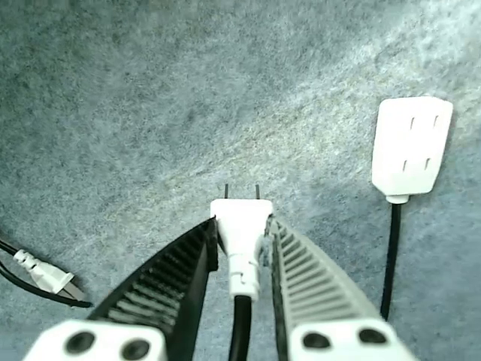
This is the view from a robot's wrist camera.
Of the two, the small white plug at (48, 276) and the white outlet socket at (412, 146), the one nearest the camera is the white outlet socket.
